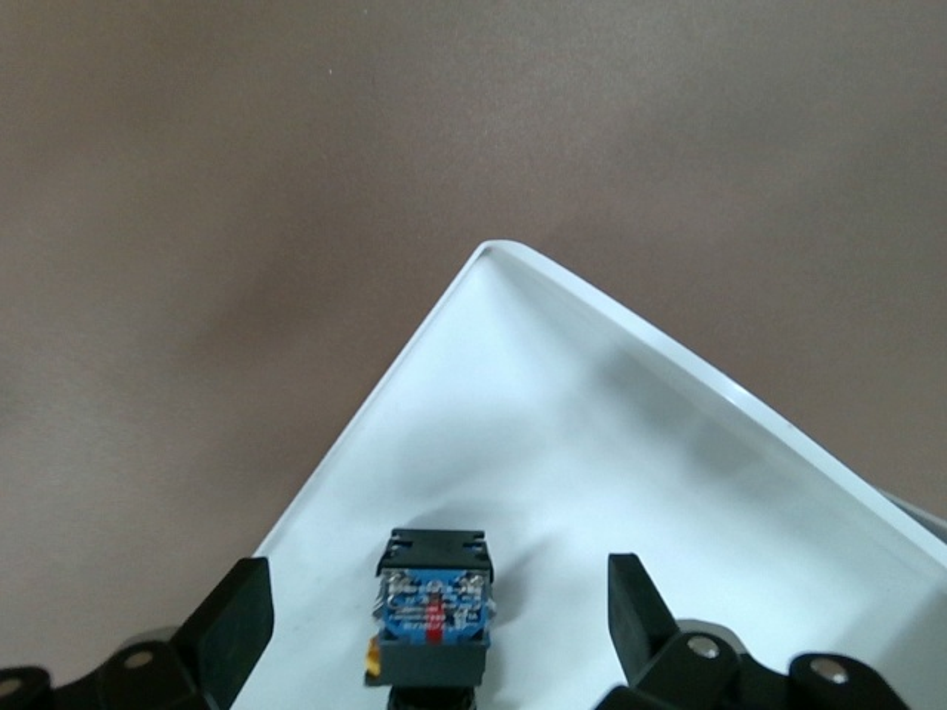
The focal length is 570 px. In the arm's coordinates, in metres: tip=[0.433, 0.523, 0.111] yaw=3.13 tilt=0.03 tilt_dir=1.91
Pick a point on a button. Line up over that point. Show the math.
Button: at (434, 607)
Where the gripper would land: (444, 511)
Error right in the image ≈ -0.002 m
Error up in the image ≈ -0.014 m
Image right, in the arm's axes = (cos(yaw), sin(yaw)) = (cos(3.13), sin(3.13)) = (-1.000, 0.012)
Image up, in the arm's axes = (-sin(yaw), cos(yaw)) = (-0.012, -1.000)
Move = error right * image right + error up * image up = -0.002 * (-1.000, 0.012) + (-0.014) * (-0.012, -1.000) = (0.002, 0.014) m
New position = tip + move = (0.433, 0.523) + (0.002, 0.014) = (0.435, 0.537) m
Distance to move = sqrt(0.002^2 + 0.014^2) = 0.014 m
Lined up already (within 0.02 m)? 0.014 < 0.02, so yes
